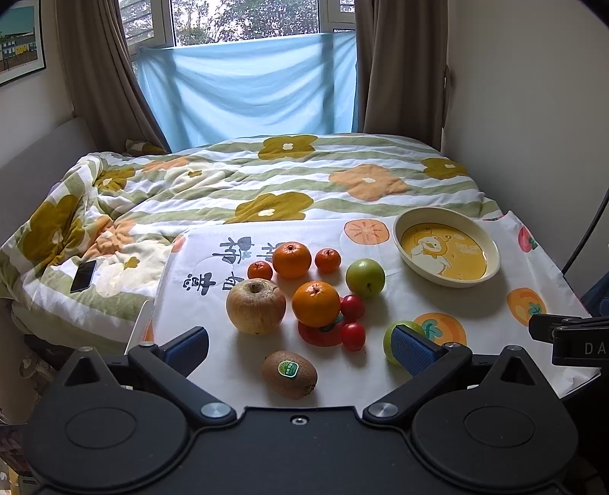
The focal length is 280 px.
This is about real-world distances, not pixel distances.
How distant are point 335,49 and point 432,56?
0.56m

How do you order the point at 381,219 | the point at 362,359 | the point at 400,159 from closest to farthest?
the point at 362,359, the point at 381,219, the point at 400,159

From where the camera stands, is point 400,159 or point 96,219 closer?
point 96,219

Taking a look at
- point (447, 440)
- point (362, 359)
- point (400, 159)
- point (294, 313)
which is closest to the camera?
point (447, 440)

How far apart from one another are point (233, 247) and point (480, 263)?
43.6 centimetres

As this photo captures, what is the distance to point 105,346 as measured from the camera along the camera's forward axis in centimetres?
62.4

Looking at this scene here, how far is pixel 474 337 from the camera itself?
33.0cm

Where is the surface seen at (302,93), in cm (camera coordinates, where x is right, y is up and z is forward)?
(1.7, 101.4, 147.1)

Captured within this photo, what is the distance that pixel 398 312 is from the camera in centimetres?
37.4

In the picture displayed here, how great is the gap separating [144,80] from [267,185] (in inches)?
46.90

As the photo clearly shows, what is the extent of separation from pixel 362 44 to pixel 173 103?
1.16 m

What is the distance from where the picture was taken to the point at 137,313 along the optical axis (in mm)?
618

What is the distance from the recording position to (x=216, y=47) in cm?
121.9

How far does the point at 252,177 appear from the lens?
1.10 meters

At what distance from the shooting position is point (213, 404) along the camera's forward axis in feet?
0.21

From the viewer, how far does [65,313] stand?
0.61m

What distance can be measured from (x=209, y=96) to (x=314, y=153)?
822 mm

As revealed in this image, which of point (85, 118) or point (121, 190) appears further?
point (85, 118)

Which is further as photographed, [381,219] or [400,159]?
[400,159]

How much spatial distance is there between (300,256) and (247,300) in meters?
0.12

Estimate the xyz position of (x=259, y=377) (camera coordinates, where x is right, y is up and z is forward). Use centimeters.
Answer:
(-4.7, -13.4, 31.5)

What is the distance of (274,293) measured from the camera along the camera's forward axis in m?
0.34

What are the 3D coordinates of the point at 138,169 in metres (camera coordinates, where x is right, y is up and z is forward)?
(-0.777, 0.460, 1.157)
